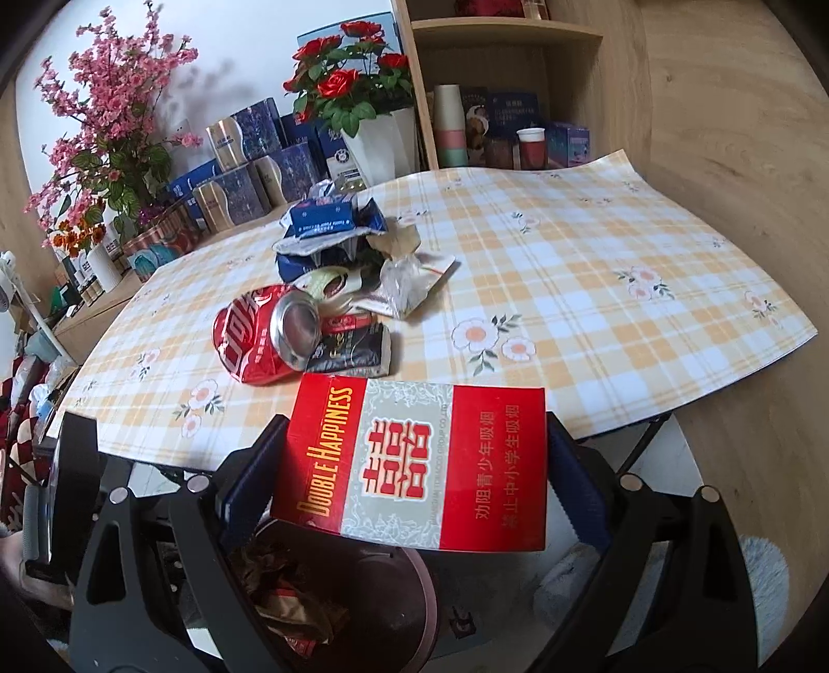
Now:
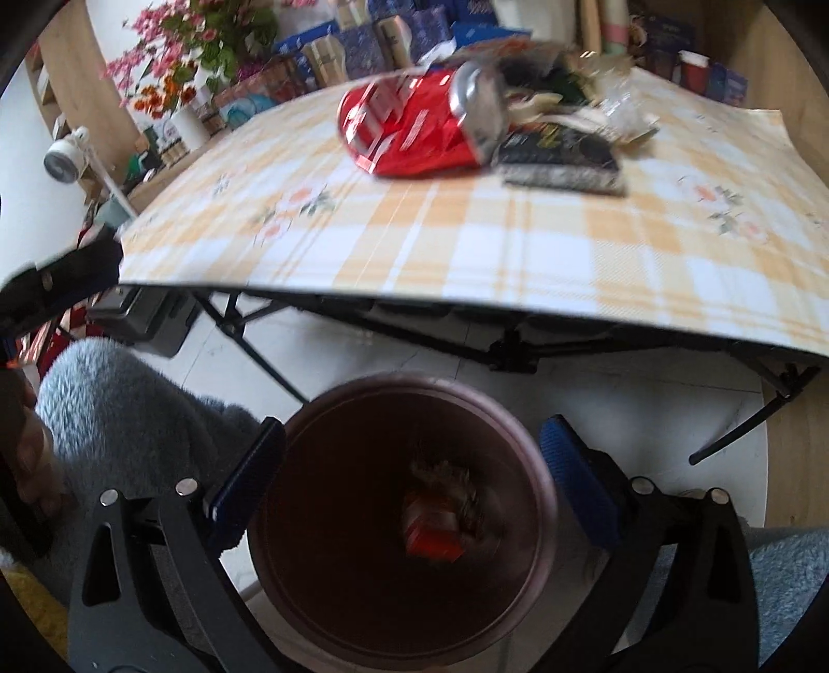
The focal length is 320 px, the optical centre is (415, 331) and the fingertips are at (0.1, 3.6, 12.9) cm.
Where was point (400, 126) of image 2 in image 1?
[252, 343]
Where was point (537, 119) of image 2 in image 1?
[347, 305]
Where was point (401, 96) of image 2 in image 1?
[250, 314]
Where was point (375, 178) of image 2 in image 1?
[244, 384]
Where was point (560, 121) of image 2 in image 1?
[361, 305]
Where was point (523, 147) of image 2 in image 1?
[322, 357]
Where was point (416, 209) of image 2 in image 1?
[268, 413]
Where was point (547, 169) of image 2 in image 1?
[336, 373]
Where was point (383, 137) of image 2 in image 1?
[243, 355]
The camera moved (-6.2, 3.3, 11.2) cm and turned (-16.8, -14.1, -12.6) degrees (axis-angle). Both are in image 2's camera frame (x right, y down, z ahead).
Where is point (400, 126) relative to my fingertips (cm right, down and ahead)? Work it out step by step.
In image 1: (252, 343)
Lens distortion: too large to triangulate
Estimated depth: about 17.1 cm
Right of the camera: about -1.0 cm
Down from the camera: about -12.9 cm
Offset = (right, down, depth) - fingertips = (-1.0, -12.9, 17.1) - (0.1, 3.6, 12.9) = (-1.1, -16.5, 4.2) cm
Would closing now pinch that exact spot? no
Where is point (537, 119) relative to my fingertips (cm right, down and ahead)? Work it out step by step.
In image 1: (347, 305)
Lens distortion: too large to triangulate
Estimated depth: about 17.7 cm
Right of the camera: about 8.6 cm
Down from the camera: about -15.0 cm
Offset = (right, down, depth) - fingertips = (8.6, -15.0, 17.7) - (0.1, 3.6, 12.9) = (8.5, -18.6, 4.8) cm
Would closing now pinch that exact spot? no
